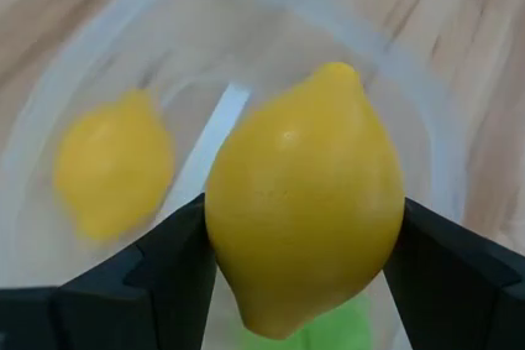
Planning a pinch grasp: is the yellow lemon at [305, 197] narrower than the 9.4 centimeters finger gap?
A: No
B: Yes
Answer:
B
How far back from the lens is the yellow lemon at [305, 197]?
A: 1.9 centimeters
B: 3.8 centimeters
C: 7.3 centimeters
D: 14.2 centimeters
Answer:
C
